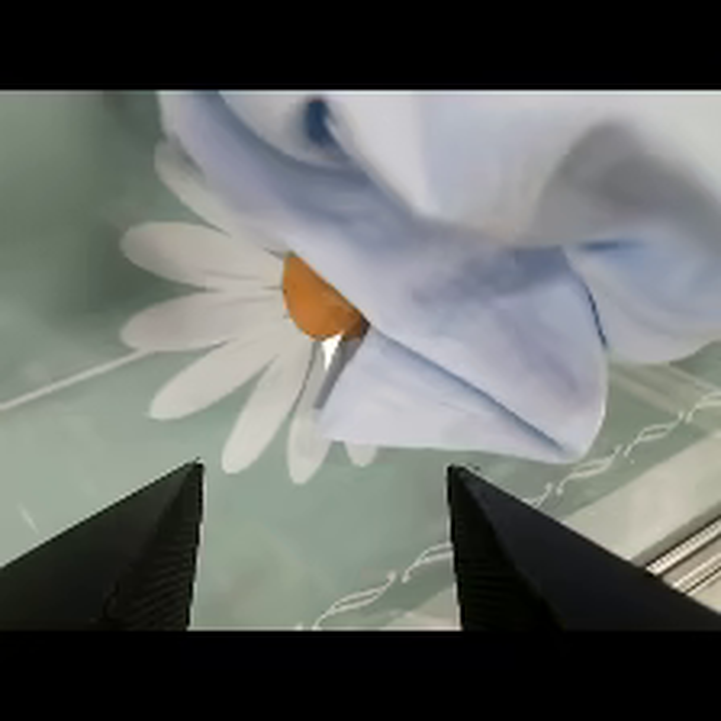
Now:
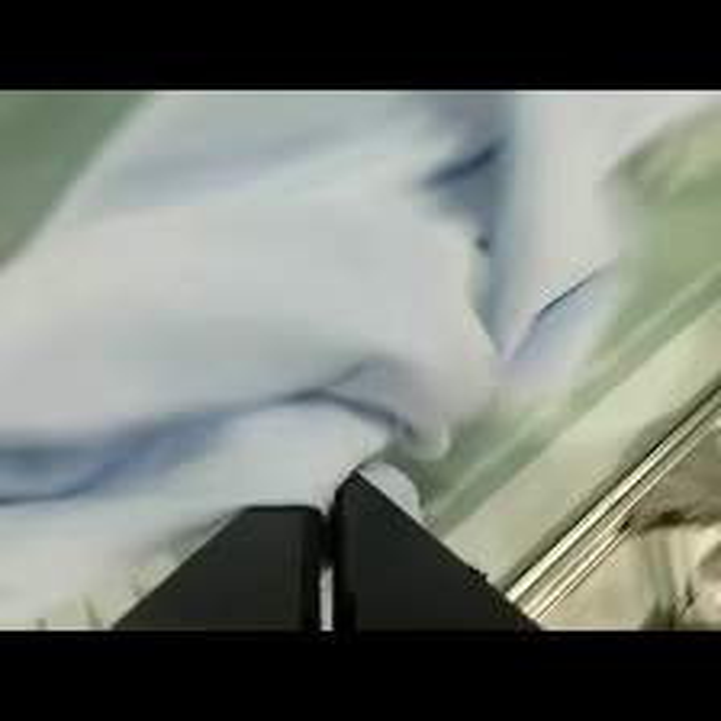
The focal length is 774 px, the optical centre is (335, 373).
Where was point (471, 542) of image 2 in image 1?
[646, 500]
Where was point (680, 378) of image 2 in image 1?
out of view
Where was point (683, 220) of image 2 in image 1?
out of view
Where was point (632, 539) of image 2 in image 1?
out of view
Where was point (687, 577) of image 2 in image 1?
out of view
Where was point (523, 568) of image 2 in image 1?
[675, 545]
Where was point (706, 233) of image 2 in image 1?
out of view
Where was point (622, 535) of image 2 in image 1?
out of view
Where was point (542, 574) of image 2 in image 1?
[690, 557]
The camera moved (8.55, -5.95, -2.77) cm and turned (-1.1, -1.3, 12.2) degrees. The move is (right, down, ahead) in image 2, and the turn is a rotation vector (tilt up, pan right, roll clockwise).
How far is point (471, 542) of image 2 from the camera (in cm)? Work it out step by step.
Match in image 1: (646, 500)
Lens distortion: small
Without the rotation = (646, 500) rotated by (1.1, 1.3, -12.2) degrees = (684, 415)
Shift in x = 684 − 471 = 213 px
Pixels from centre = 684 − 335 = 349 px
Depth = (focal length × move right − pixels from centre × move ahead) / shift = (774 × 8.55 − 349 × (-2.77)) / 213 = (6617.7 − (-966.73)) / 213 = 7584.43 / 213 = 35.6 cm
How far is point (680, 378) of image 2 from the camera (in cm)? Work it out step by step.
Match in image 1: out of view, so can't triangulate
Depth by eye ≈ 41.2 cm
